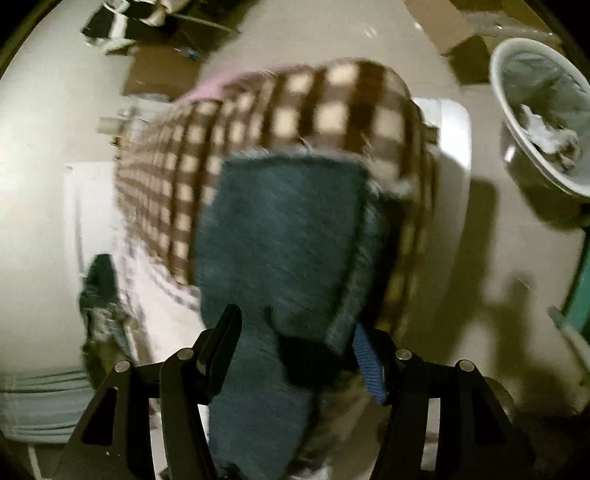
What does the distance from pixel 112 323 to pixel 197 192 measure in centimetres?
50.4

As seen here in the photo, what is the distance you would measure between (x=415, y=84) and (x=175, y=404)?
0.56 m

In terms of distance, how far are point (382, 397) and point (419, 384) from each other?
0.01 metres

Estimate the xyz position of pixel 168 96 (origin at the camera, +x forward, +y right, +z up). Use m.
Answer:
(1.283, -0.985, 1.175)

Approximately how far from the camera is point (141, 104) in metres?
1.13

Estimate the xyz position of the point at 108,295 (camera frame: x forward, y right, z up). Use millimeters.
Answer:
(1220, -1355, -354)

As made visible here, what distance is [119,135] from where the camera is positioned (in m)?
1.07

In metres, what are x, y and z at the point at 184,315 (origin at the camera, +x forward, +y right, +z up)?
(0.246, -0.133, -0.083)

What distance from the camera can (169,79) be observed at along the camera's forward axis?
3.689 feet

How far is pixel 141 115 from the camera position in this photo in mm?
1156

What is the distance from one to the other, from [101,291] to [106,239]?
0.43m

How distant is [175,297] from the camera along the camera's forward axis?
253 mm

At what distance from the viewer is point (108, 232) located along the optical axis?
138.3 cm

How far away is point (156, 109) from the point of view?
1245 mm

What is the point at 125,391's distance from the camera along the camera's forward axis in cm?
4.3

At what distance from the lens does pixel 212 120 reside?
0.16 m
